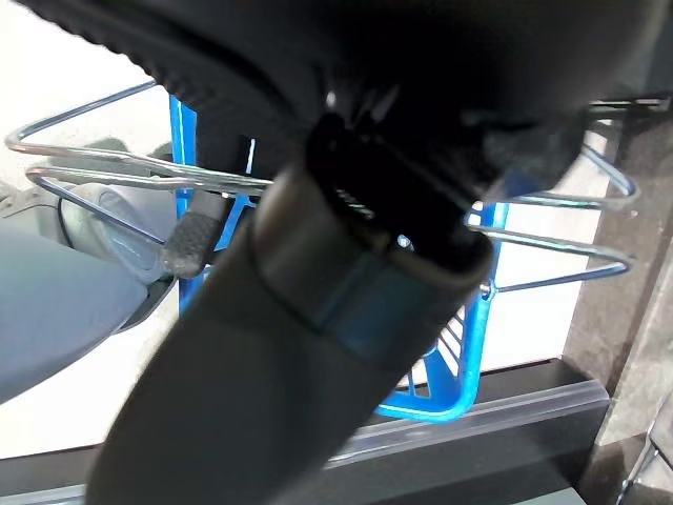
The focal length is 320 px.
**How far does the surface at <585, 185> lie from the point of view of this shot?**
approximately 61.6 centimeters

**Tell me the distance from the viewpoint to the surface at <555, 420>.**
approximately 64.6 centimeters

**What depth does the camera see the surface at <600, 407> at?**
approximately 66.0 centimeters

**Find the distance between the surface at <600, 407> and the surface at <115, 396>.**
approximately 96.2 centimeters

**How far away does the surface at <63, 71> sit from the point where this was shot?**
approximately 41.0 centimeters

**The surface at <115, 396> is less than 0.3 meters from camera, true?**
no

